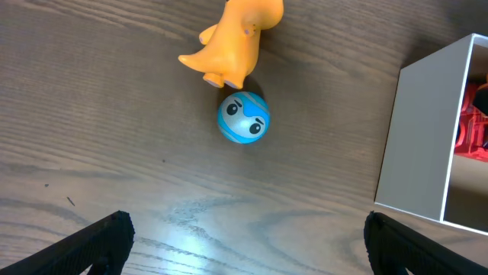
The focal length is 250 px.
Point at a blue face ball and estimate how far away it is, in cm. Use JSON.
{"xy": [242, 117], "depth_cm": 25.4}
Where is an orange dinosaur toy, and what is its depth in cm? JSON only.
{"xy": [226, 59], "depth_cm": 26.0}
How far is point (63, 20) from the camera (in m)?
0.307
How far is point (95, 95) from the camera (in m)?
0.302
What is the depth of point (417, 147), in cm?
26.6
